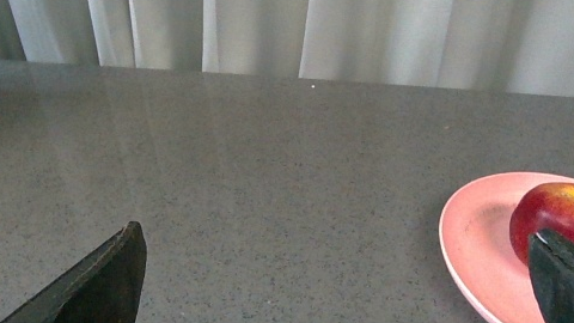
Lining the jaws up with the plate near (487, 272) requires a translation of 161 mm right and 229 mm down.
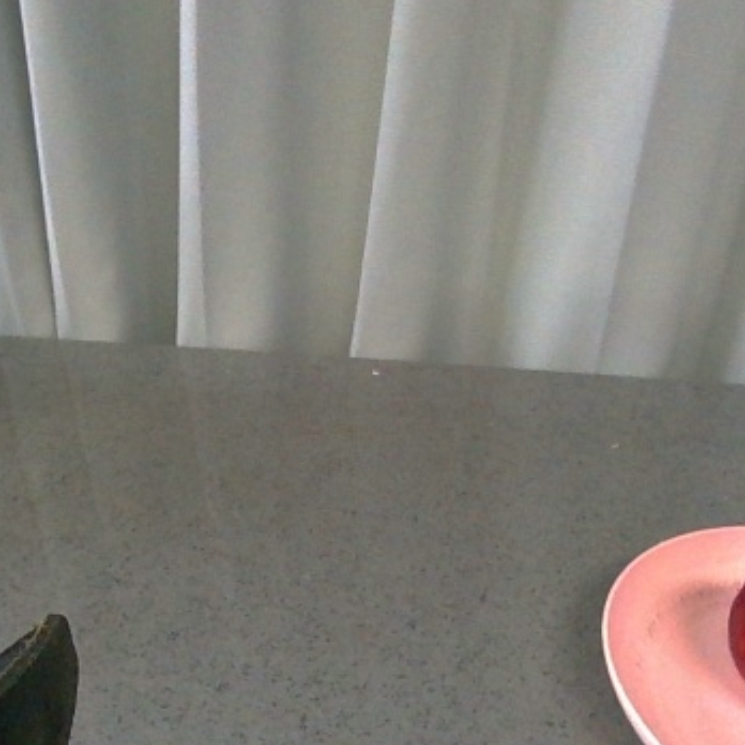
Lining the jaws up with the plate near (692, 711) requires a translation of 160 mm right and 227 mm down.
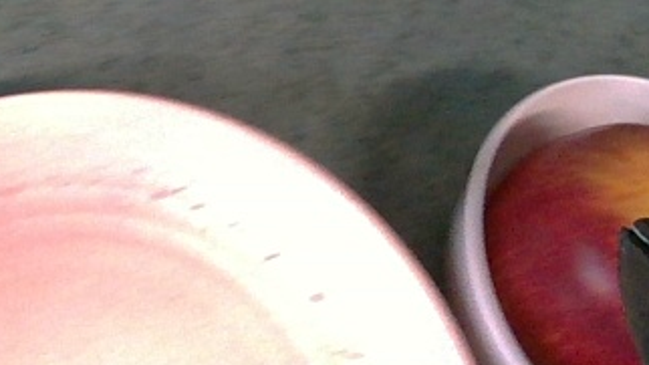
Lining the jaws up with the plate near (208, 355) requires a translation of 11 mm left and 121 mm down.
